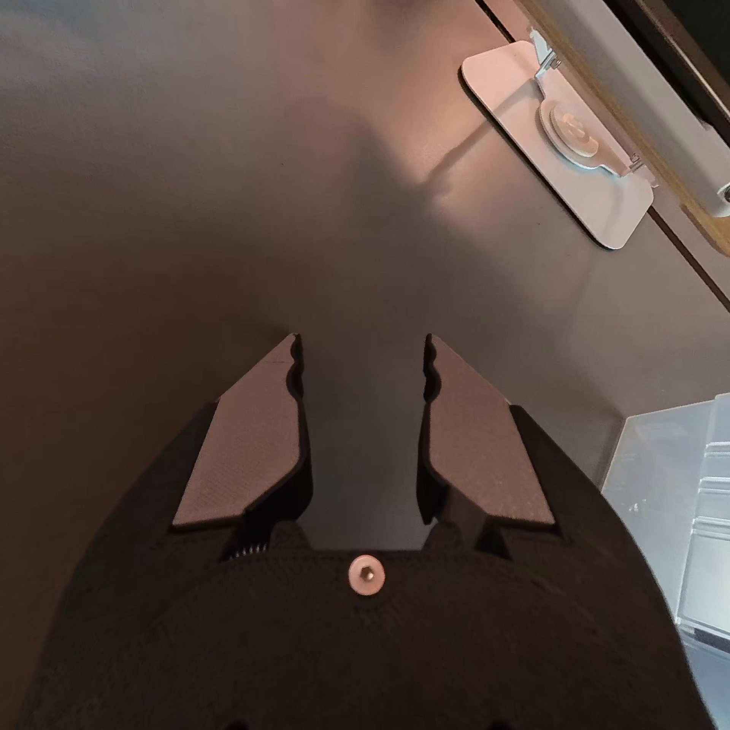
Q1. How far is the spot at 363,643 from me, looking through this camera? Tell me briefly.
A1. Around 43mm.

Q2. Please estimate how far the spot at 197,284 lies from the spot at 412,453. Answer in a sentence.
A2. It comes to 135mm.

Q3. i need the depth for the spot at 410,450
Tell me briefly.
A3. Depth: 160mm.

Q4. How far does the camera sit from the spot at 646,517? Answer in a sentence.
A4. I'd say 165mm.

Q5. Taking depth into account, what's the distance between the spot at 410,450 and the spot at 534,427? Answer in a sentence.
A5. It's about 84mm.

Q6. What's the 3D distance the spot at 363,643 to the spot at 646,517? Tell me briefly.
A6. Best guess: 199mm.

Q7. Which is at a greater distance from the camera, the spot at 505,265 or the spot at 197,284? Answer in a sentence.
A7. It would be the spot at 505,265.

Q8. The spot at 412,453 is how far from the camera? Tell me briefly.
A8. Close to 160mm.

